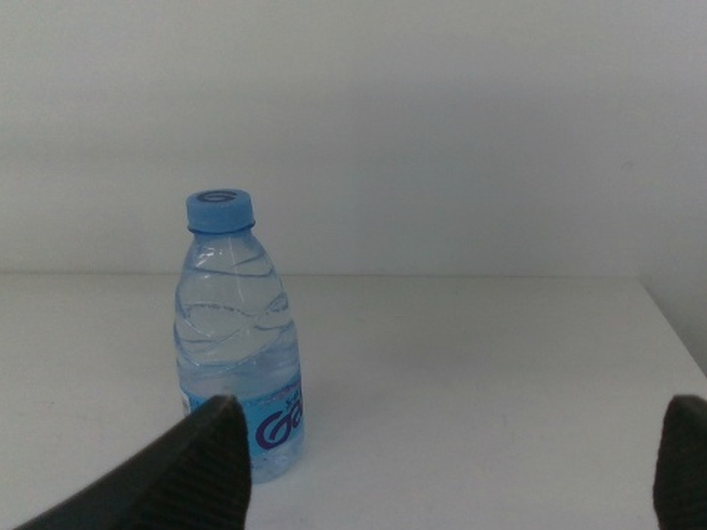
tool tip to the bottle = 9.6 inches
